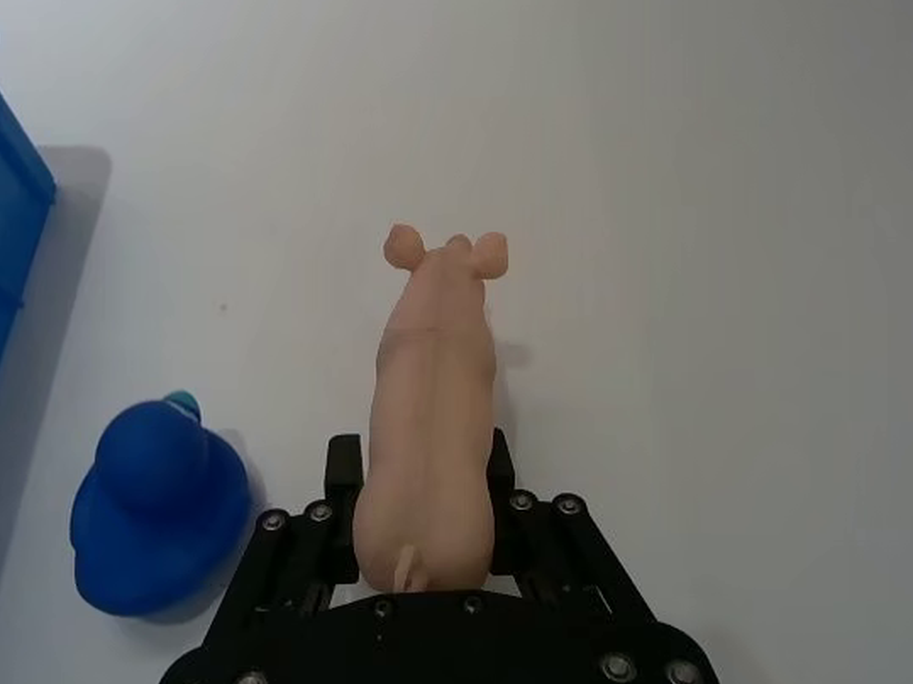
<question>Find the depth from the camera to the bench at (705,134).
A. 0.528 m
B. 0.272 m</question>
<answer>B</answer>
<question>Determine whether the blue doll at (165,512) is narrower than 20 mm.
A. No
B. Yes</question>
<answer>A</answer>
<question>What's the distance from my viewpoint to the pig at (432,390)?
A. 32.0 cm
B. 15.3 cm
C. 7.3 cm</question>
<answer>B</answer>
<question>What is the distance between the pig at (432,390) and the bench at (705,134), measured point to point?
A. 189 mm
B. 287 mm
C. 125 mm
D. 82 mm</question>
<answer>A</answer>
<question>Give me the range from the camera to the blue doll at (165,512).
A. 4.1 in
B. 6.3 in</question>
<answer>B</answer>
